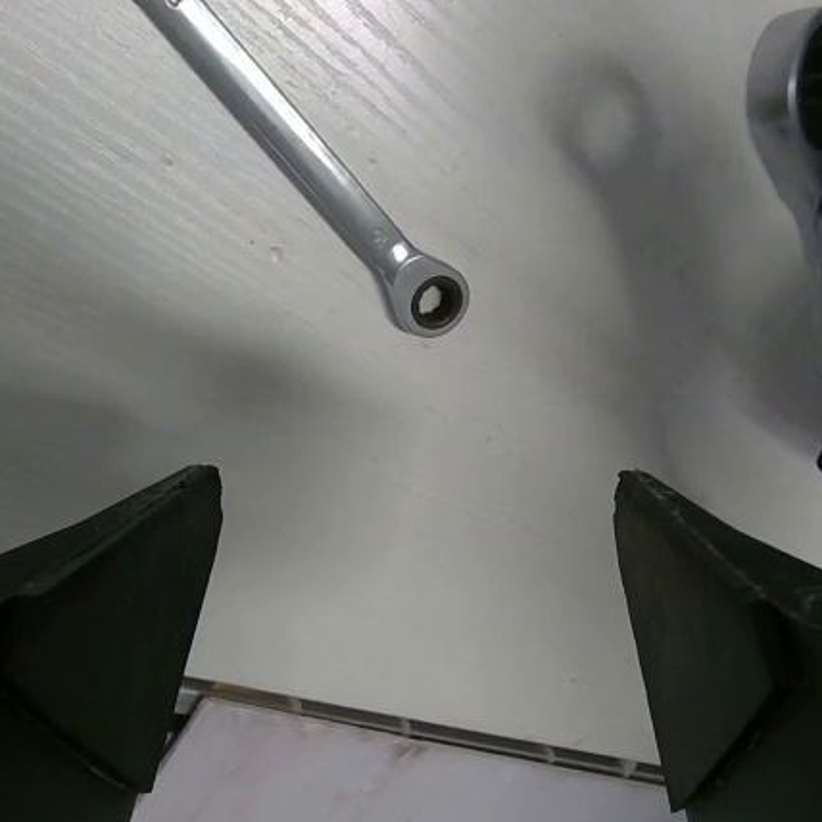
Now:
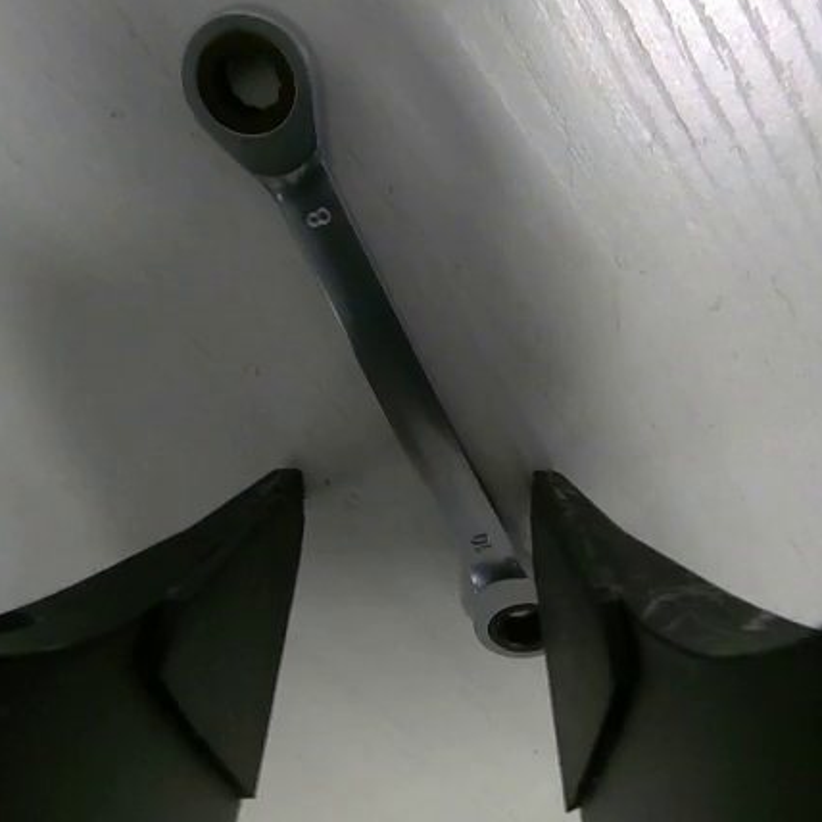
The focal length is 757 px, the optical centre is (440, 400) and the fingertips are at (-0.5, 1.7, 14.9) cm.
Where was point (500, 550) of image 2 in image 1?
[393, 238]
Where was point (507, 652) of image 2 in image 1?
[429, 327]
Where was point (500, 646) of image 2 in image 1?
[423, 327]
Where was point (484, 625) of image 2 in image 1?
[406, 308]
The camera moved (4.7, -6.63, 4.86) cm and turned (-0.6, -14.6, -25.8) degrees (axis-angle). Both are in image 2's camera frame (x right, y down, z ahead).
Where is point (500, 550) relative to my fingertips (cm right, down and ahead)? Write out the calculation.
Same point in image 1: (393, 238)
Lens distortion: small
With the camera's turn undone = (393, 238) rotated by (0.6, 14.6, 25.8) degrees = (662, 264)
Parallax in y = 264 - 550 = -286 px
Pixels from centre = 264 - 400 = -136 px
Depth = (focal length * move down - pixels from centre * move ahead) / parallax = (757 * (-6.63) - (-136) * 4.86) / (-286) = (-5018.91 - (-660.96)) / (-286) = -4357.95 / (-286) = 15.2 cm
Right of the camera = (x - centre x) * depth / focal length = (500 - 440) * 15.2 / 757 = 1.2 cm
Down from the camera = (y - centre y) * depth / focal length = (550 - 400) * 15.2 / 757 = 3.0 cm
From the fingertips = (right, down, depth) - fingertips = (1.2, 3.0, 15.2) - (-0.5, 1.7, 14.9) = (1.7, 1.3, 0.3) cm
Is that point where the fingertips would close? maybe
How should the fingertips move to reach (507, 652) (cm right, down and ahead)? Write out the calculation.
Same point in image 1: (429, 327)
Lens distortion: small
With the camera's turn undone = (429, 327) rotated by (0.6, 14.6, 25.8) degrees = (655, 363)
Parallax in y = 363 - 652 = -289 px
Pixels from centre = 363 - 400 = -37 px
Depth = (focal length * move down - pixels from centre * move ahead) / parallax = (757 * (-6.63) - (-37) * 4.86) / (-289) = (-5018.91 - (-179.82)) / (-289) = -4839.09 / (-289) = 16.7 cm
Right of the camera = (x - centre x) * depth / focal length = (507 - 440) * 16.7 / 757 = 1.5 cm
Down from the camera = (y - centre y) * depth / focal length = (652 - 400) * 16.7 / 757 = 5.6 cm
From the fingertips = (right, down, depth) - fingertips = (1.5, 5.6, 16.7) - (-0.5, 1.7, 14.9) = (2.0, 3.9, 1.8) cm
Is that point where the fingertips would close? no
